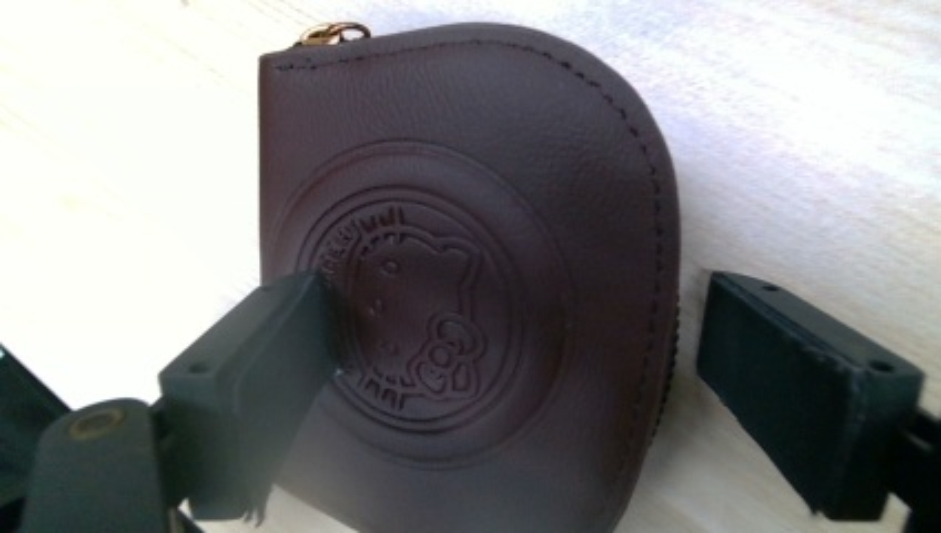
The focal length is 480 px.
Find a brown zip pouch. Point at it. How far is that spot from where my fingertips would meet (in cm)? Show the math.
Where the fingertips would meet: at (507, 294), depth ≈ 11.2 cm
Brown zip pouch: at (469, 185), depth ≈ 8.4 cm
Forward = object depth - fingertip depth = 8.4 - 11.2 = -2.8 cm
Right of the fingertips ≈ -0.9 cm
Down from the fingertips ≈ -2.1 cm
Total distance = √(forward² + right² + down²) = √((-2.8)² + (-0.9)² + (-2.1)²) = 3.6 cm
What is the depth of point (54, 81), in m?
0.154
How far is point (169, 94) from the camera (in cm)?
13.9
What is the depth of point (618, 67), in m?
0.099
